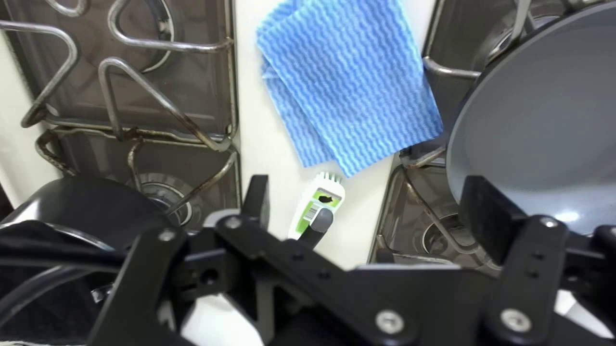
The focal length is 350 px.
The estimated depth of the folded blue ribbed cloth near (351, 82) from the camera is three hundred thirty-one millimetres.
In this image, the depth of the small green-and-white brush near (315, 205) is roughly three hundred seventy-four millimetres.
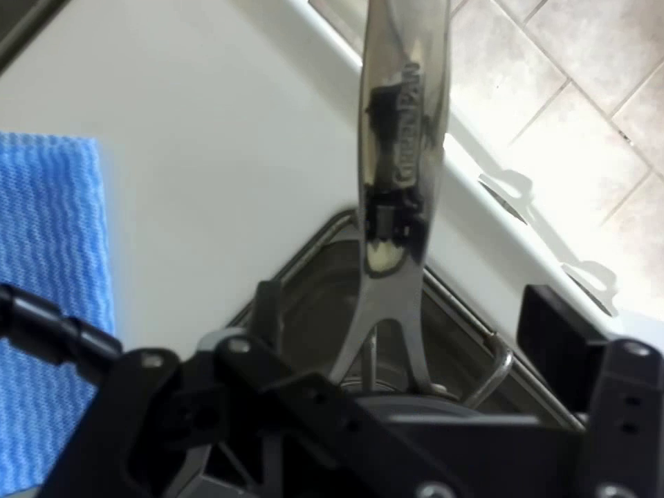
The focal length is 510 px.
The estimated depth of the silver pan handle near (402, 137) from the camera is one hundred fifty-six millimetres.
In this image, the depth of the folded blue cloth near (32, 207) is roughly two hundred forty-six millimetres.
